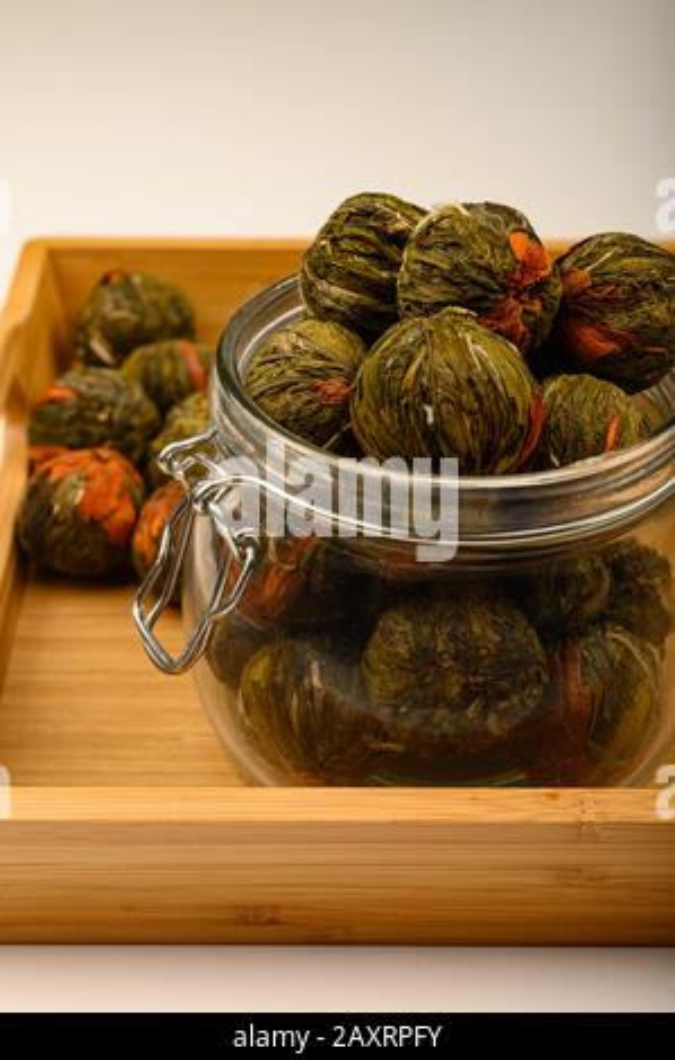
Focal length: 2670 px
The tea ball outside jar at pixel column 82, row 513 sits 19.9 inches from the camera.
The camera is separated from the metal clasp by 18.4 inches.
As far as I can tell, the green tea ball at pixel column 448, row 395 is 15.6 inches from the camera.
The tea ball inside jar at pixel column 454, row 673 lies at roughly 16.2 inches from the camera.
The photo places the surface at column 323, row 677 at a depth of 16.4 inches.
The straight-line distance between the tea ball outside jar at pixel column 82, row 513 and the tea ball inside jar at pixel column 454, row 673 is 4.7 inches.
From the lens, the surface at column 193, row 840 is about 16.4 inches away.
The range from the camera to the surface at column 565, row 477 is 15.9 inches.
